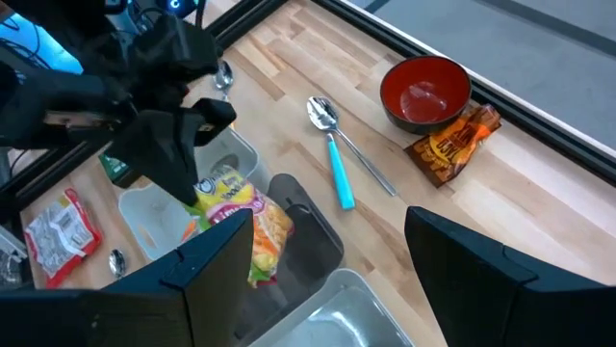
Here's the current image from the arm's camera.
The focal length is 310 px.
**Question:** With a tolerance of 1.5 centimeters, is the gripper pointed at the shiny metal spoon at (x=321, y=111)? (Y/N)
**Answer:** N

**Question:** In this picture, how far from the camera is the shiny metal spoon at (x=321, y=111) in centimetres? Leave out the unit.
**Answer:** 49.6

